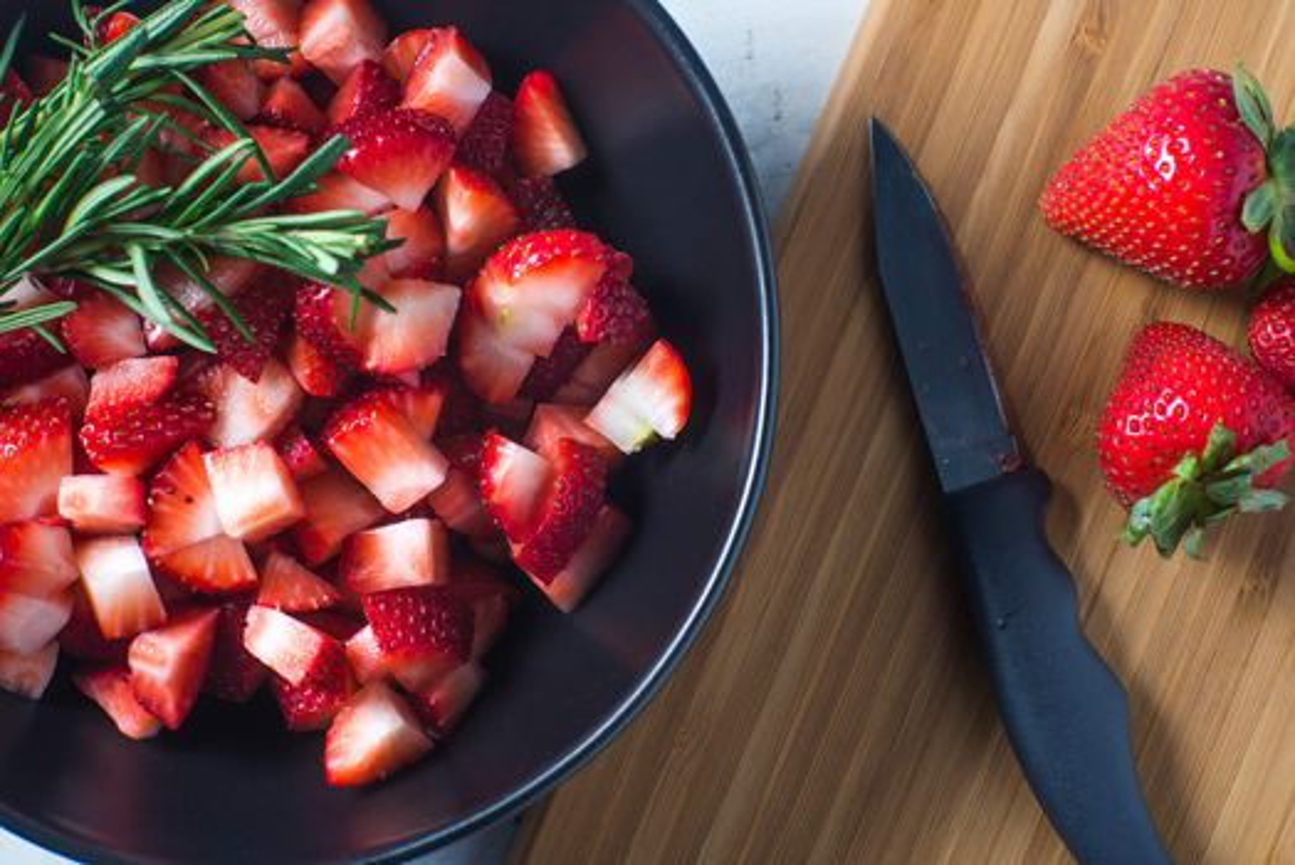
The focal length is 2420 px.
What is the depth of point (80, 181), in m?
0.465
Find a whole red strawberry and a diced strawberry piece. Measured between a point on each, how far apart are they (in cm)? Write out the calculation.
Whole red strawberry: at (1180, 184), depth ≈ 50.9 cm
Diced strawberry piece: at (384, 453), depth ≈ 48.3 cm
Difference in the image plane ≈ 17.4 cm
Depth difference = 50.9 - 48.3 = 2.6 cm
Distance = √(difference in the image plane² + depth difference²) = √(17.4² + 2.6²) = 17.6 cm
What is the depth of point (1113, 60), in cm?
53.5
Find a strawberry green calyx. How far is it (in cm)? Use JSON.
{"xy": [1207, 493], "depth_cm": 50.2}
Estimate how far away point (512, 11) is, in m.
0.504
